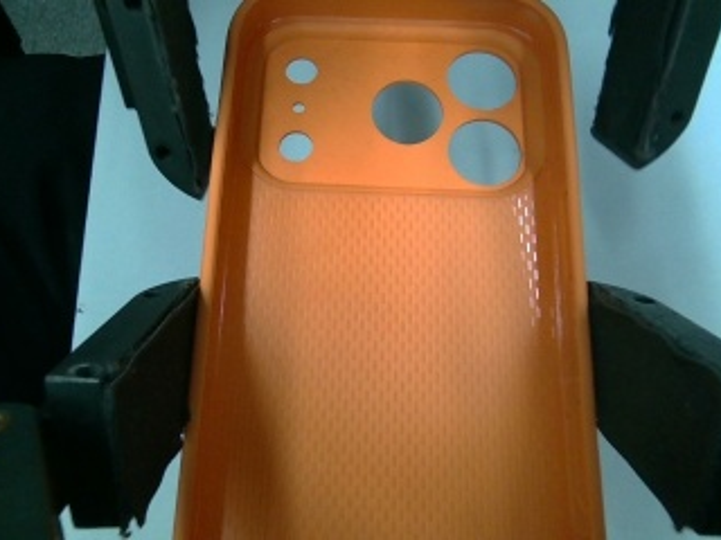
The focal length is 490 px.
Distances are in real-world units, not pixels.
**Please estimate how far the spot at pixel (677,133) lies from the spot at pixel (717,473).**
71 mm

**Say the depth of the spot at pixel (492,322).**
91 mm

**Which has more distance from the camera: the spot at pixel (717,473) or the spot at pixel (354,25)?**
The spot at pixel (354,25)

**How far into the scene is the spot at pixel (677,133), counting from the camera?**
103 mm

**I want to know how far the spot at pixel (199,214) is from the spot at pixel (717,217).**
199 mm

